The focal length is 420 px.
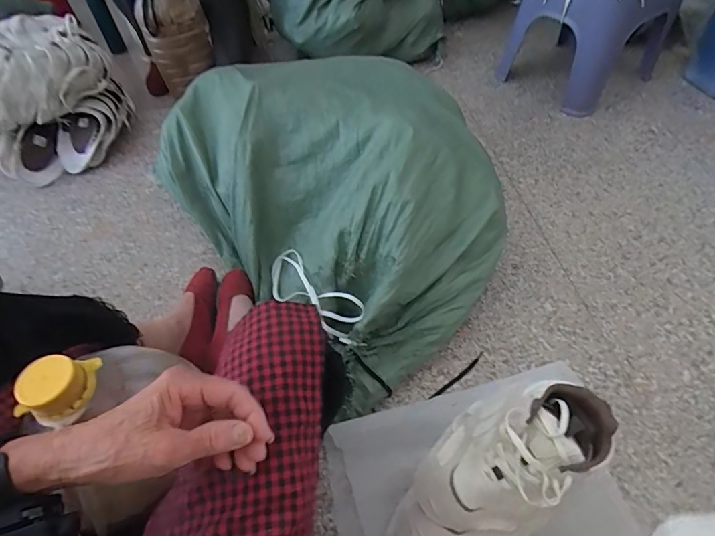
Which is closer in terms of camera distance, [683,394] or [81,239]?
[683,394]

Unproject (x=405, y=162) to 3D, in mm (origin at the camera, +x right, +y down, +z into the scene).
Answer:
(82, -181, 716)

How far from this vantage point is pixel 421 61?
1.482m

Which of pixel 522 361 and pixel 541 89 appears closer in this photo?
pixel 522 361

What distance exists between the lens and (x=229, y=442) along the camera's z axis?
30.4 centimetres

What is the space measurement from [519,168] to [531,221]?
0.205 metres

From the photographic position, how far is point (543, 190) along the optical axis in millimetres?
1085

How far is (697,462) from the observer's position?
67.2 centimetres

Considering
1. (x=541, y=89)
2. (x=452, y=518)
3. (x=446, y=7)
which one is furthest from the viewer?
(x=446, y=7)

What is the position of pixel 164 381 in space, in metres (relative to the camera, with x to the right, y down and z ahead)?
(-0.143, 0.084, 0.307)

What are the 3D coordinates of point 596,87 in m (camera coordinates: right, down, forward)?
(0.715, -0.539, 1.243)

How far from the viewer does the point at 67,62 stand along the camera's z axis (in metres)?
1.043

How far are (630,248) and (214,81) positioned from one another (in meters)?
0.989

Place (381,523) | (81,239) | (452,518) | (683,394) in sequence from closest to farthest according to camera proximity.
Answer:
(452,518)
(381,523)
(683,394)
(81,239)

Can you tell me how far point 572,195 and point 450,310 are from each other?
1.831 feet

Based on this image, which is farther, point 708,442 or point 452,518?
point 708,442

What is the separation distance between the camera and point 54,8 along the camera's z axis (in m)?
1.272

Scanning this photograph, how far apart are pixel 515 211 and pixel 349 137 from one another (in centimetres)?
49.3

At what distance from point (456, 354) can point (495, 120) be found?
2.647ft

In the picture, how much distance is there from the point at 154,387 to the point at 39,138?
1140mm

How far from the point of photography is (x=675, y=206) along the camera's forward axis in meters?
1.022

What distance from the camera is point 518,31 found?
4.163 feet

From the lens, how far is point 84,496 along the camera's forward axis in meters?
0.406
